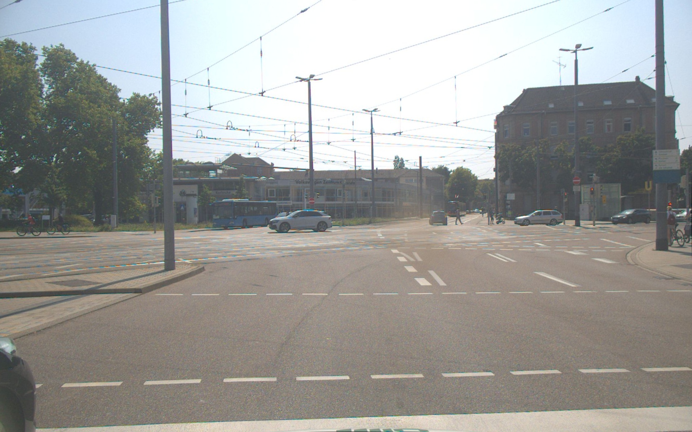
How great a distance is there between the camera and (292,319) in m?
8.48

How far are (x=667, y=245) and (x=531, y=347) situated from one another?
752 inches

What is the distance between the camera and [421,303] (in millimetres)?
10249

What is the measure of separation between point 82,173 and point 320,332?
64.2m

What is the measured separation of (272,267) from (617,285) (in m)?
8.86

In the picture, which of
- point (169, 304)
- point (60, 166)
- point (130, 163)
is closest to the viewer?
point (169, 304)

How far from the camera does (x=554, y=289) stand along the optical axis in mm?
12225

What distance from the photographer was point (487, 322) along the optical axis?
833cm

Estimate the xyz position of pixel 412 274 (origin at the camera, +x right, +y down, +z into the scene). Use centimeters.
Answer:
(157, 153, 1498)

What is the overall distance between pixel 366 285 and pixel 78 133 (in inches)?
2373

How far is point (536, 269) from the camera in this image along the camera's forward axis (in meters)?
16.1

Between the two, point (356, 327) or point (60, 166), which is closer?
point (356, 327)

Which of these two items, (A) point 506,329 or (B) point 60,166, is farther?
(B) point 60,166

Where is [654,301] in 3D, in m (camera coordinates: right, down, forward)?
(5.50, 1.54, 10.57)

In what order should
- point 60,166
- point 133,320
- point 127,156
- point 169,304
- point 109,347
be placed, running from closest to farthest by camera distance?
point 109,347, point 133,320, point 169,304, point 60,166, point 127,156

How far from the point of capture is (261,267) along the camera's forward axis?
16365 mm

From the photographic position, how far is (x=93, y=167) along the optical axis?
2577 inches

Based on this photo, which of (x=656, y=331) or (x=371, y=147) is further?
(x=371, y=147)

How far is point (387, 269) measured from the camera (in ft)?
53.7

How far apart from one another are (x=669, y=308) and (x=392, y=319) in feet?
15.8

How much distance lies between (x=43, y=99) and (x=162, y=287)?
6052cm

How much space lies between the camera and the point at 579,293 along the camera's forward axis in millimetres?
11474

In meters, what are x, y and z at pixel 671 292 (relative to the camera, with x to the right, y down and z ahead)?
(6.45, 1.53, 11.71)
